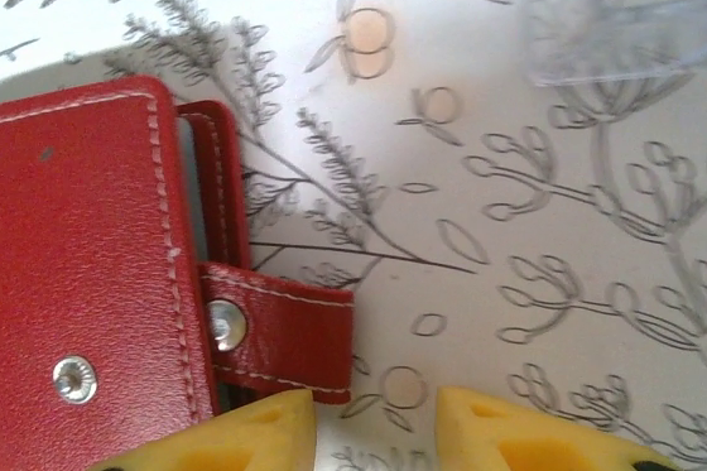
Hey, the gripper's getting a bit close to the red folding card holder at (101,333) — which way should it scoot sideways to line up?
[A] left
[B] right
A
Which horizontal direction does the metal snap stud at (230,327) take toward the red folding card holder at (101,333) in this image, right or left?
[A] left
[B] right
A
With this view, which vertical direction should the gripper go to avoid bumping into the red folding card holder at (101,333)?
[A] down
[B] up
A
